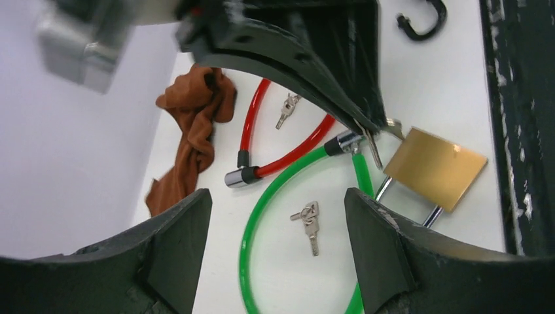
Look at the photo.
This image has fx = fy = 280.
Please say distance from gripper finger tip until the thin metal key located at [290, 104]. Roughly is fine. Answer: About 10 inches.
